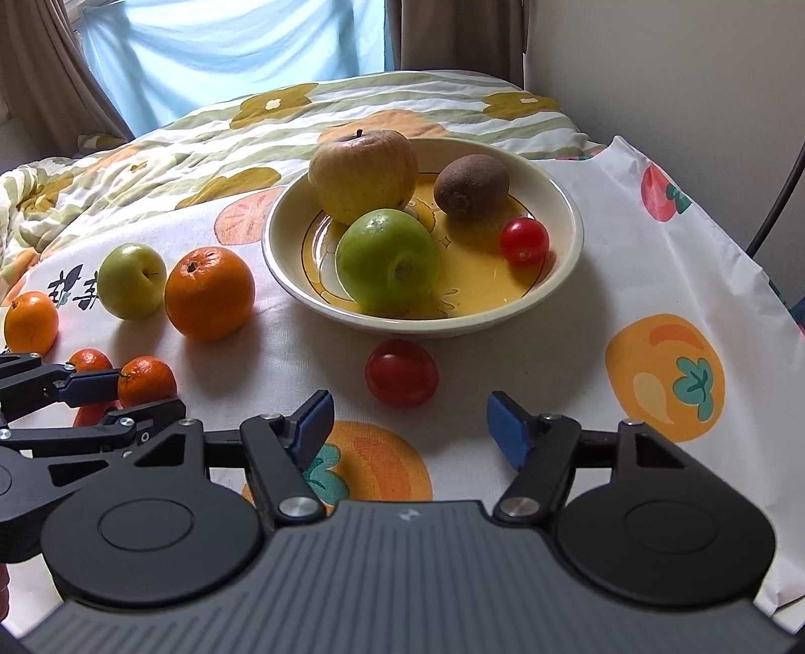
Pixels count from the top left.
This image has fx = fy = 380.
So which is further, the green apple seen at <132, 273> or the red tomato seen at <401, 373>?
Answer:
green apple
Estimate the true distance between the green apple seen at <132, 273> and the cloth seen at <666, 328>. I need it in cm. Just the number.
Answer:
34.1
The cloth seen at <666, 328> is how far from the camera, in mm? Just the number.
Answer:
192
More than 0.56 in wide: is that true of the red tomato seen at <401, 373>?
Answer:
Yes
